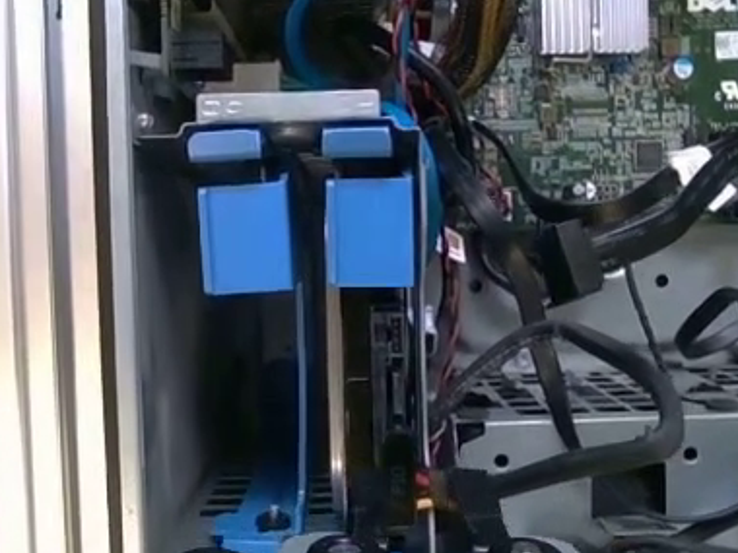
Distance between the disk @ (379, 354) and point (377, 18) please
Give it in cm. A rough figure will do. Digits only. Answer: 13
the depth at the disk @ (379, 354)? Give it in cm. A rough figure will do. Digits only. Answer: 19
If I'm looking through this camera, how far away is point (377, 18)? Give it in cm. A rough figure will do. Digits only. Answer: 26
